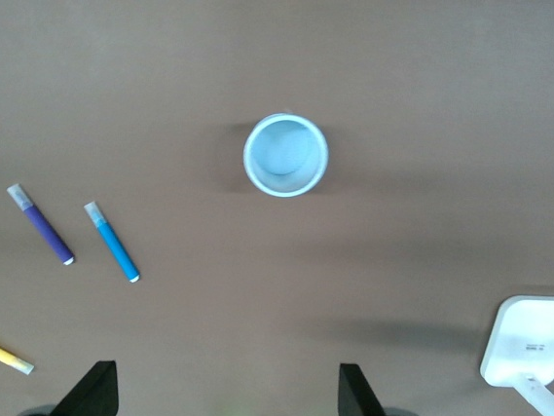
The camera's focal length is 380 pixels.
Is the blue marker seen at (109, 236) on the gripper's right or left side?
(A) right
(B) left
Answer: (B) left
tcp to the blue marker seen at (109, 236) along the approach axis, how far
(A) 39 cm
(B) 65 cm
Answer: (A) 39 cm
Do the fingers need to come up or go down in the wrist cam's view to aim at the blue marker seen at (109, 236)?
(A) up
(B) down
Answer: (A) up
